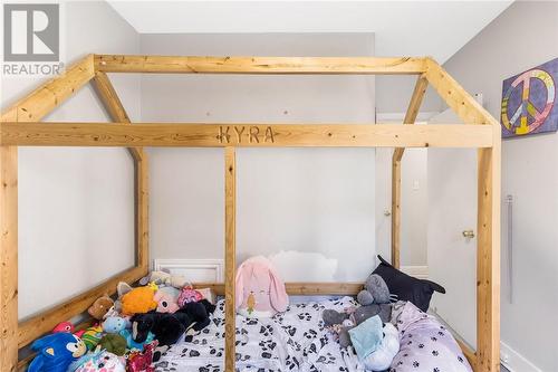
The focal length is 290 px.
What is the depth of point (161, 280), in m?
2.096
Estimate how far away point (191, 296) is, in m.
1.918
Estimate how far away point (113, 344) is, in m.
1.426
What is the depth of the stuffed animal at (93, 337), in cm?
147.7
